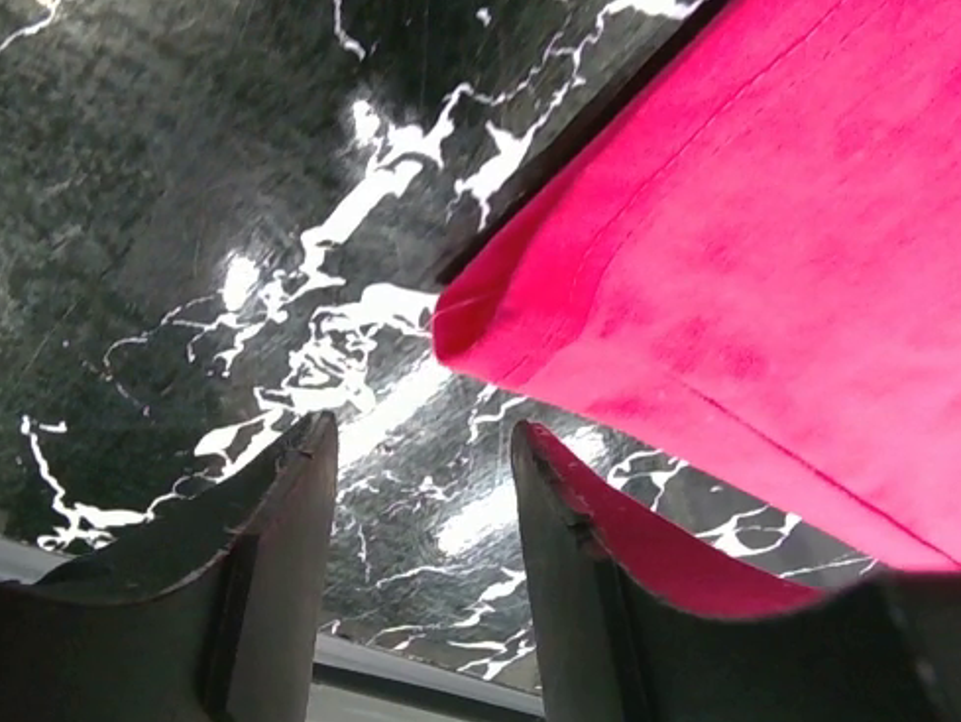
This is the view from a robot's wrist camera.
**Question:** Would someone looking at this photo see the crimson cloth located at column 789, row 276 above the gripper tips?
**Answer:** Yes.

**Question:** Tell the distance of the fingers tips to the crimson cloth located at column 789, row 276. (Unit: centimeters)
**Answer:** Around 8.1 cm.

